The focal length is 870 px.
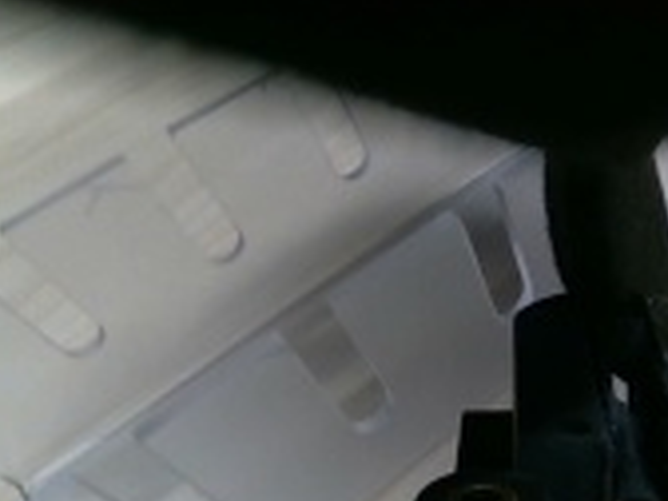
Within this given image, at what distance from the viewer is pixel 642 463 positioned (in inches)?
3.29

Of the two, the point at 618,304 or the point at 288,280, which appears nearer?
the point at 618,304

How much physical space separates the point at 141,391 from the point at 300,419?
76 millimetres

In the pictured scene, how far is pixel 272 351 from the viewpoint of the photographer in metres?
0.158

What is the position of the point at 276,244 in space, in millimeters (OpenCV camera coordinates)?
(-13, -1, 228)

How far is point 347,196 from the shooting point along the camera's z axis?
23.3cm

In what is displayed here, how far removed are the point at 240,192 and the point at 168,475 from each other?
0.079 m

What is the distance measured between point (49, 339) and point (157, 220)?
0.118 ft

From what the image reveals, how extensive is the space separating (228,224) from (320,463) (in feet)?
0.213

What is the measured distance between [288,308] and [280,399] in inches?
3.00

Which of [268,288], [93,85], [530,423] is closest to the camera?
[530,423]

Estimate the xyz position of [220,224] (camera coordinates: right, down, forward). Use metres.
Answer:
(-0.025, -0.006, 0.218)

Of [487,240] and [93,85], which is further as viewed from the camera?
[93,85]

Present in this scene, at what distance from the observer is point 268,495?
0.583ft

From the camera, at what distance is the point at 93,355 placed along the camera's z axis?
0.720 ft

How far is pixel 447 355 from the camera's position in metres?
0.187

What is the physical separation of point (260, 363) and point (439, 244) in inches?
1.68

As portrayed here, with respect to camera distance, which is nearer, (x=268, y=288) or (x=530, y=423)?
(x=530, y=423)

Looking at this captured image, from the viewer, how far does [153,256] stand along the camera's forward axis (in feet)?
0.696

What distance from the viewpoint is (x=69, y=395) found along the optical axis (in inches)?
8.75

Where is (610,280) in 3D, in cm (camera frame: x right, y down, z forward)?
(3.7, 0.4, 11.4)

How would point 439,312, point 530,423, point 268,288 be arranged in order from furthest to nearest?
point 268,288 → point 439,312 → point 530,423

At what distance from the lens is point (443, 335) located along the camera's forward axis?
183 millimetres
